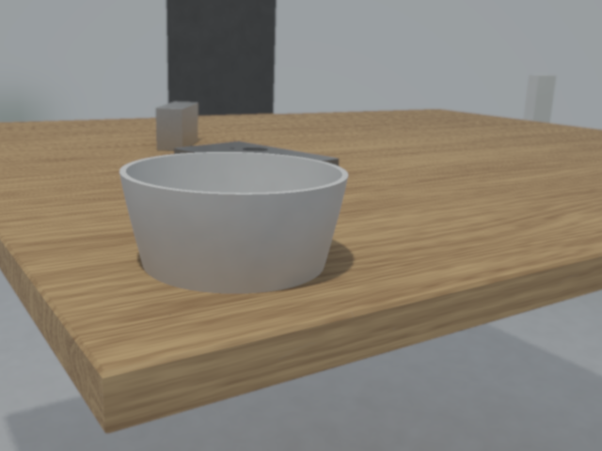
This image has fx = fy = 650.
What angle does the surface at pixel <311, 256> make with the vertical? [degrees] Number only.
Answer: 13
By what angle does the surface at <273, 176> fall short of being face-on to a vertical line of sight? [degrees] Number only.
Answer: 80
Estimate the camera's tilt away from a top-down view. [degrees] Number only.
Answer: 75
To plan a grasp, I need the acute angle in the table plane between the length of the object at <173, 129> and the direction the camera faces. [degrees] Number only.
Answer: 2
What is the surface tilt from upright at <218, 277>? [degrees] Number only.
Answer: 13
